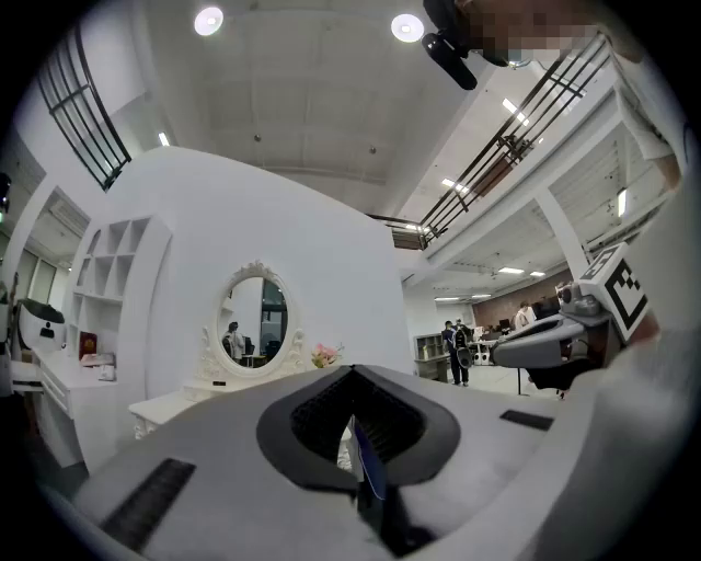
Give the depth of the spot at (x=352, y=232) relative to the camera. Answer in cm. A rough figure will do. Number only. 132
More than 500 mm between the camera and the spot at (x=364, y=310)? Yes.
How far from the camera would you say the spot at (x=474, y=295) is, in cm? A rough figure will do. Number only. 511
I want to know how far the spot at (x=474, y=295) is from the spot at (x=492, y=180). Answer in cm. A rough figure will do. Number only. 422
